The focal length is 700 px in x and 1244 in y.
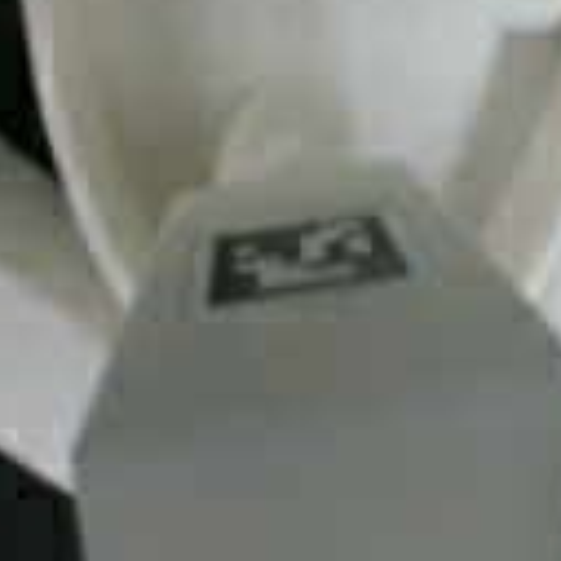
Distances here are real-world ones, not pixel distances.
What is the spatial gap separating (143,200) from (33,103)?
0.085 feet

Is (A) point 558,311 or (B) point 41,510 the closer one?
(A) point 558,311

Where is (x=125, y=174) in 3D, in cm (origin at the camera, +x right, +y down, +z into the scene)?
(-3.1, -1.2, 13.9)

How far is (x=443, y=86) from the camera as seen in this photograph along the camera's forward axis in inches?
5.47

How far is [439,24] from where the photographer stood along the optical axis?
5.38 inches

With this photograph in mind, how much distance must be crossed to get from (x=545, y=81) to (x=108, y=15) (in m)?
0.085

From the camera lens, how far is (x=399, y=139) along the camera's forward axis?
0.141 meters

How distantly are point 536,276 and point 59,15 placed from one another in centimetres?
8.7

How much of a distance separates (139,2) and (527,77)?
7.6 centimetres

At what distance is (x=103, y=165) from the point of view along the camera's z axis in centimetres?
13.0

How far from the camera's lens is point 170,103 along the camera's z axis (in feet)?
0.453

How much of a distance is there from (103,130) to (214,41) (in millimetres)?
23

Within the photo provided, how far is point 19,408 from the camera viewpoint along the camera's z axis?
0.129m

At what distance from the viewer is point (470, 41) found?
0.451 feet

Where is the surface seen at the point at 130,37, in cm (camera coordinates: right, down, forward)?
(-2.9, -2.6, 13.4)

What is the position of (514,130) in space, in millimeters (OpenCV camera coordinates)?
(46, -17, 139)

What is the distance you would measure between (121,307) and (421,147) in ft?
0.204

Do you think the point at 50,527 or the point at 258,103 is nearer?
the point at 258,103

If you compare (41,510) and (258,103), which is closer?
(258,103)

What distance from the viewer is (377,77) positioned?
0.139 meters

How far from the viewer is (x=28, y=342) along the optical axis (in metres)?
0.127
